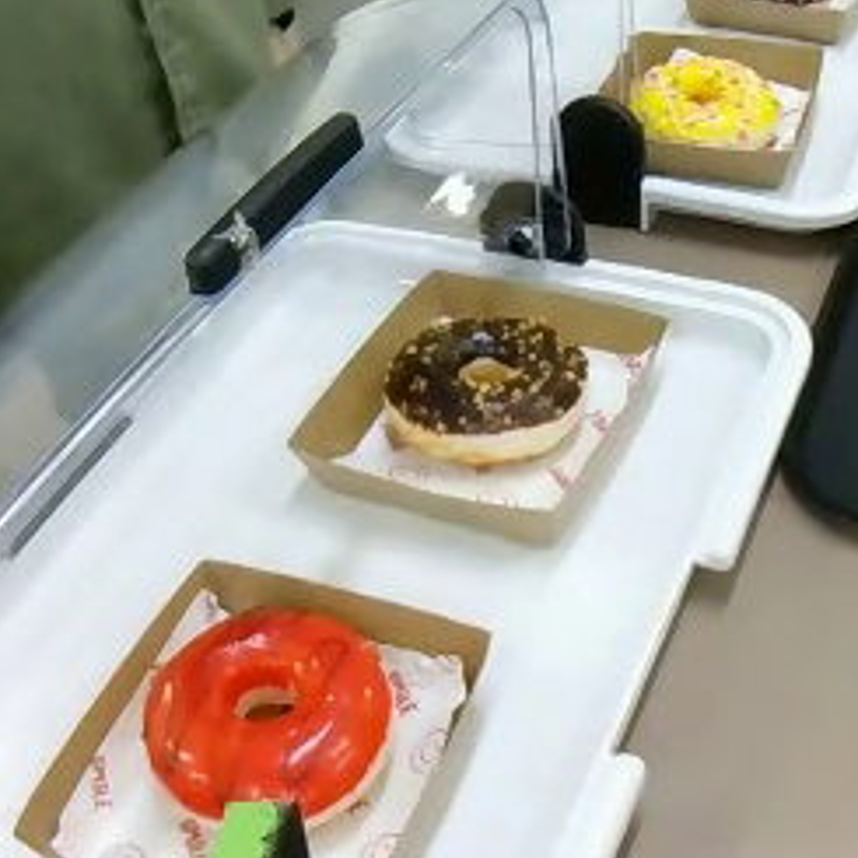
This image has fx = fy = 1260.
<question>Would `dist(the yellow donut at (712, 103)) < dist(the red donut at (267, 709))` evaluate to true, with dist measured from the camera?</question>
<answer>no</answer>
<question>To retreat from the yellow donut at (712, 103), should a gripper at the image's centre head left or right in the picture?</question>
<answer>left</answer>
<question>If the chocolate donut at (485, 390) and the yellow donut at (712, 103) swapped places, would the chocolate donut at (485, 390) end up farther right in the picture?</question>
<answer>yes</answer>
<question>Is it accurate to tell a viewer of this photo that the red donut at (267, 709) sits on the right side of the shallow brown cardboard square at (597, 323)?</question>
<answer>no</answer>
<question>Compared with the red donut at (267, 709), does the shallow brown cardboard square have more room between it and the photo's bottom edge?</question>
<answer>yes</answer>
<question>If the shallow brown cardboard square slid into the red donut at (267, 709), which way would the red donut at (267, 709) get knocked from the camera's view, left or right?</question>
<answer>left</answer>
